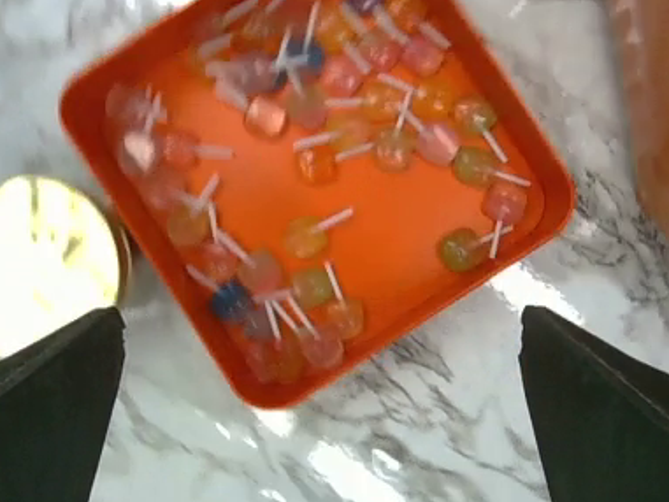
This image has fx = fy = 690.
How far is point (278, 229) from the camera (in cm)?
37.0
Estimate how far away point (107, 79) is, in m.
0.339
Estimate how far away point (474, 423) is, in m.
0.371
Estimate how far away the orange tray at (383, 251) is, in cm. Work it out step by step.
Actual span ≈ 19.0 cm
Opposite edges: (153, 261), (483, 44)
Span in pixels = √((483 - 153)² + (261 - 44)²) = 395 px
Distance = focal length · actual span / span in pixels = 690 · 19.0 / 395 = 33.2 cm
